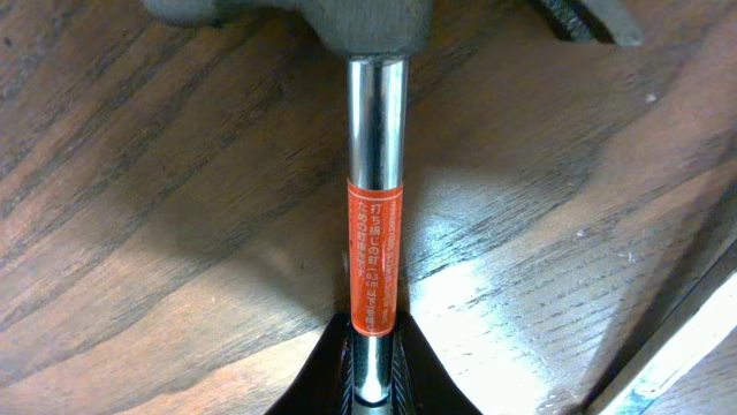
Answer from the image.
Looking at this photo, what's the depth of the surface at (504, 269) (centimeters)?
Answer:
Its depth is about 8.7 cm.
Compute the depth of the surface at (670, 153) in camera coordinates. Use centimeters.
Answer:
I'd say 7.3 cm.
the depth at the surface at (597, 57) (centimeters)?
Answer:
It's roughly 6.5 cm from the lens.
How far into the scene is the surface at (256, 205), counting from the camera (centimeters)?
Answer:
Estimated at 7.9 cm.
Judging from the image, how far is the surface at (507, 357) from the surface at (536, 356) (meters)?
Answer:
I'd say 0.008 m.
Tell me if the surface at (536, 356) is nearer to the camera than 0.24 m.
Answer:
Yep
